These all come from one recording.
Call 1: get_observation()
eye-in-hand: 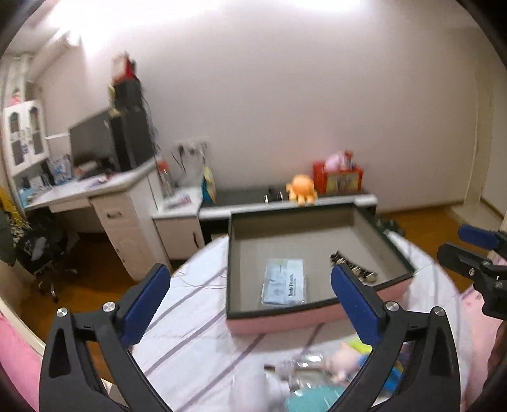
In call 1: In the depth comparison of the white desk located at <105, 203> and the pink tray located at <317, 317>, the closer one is the pink tray.
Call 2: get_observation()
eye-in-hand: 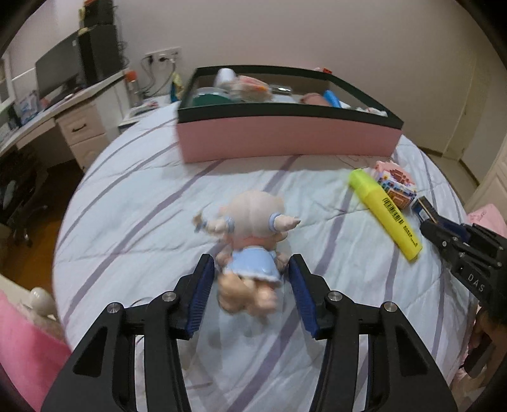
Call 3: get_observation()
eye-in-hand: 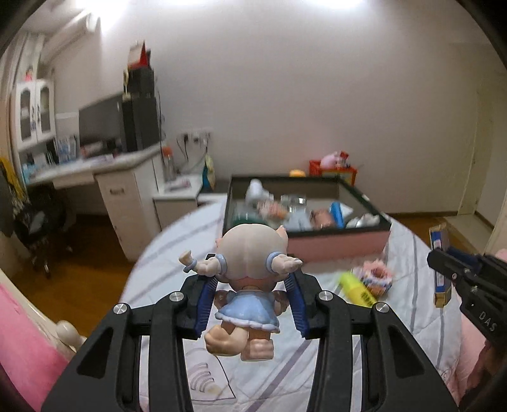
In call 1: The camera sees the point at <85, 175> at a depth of 1.158 m.
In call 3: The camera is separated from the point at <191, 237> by 0.332 m.
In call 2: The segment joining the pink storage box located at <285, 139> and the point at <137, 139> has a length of 0.188 m.
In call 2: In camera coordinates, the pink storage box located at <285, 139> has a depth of 0.186 m.
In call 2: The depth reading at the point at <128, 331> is 0.059 m.
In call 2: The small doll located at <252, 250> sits 0.107 m from the camera.
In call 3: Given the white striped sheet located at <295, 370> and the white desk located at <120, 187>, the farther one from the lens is the white desk.
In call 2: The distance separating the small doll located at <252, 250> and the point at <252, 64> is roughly 1.361 m.
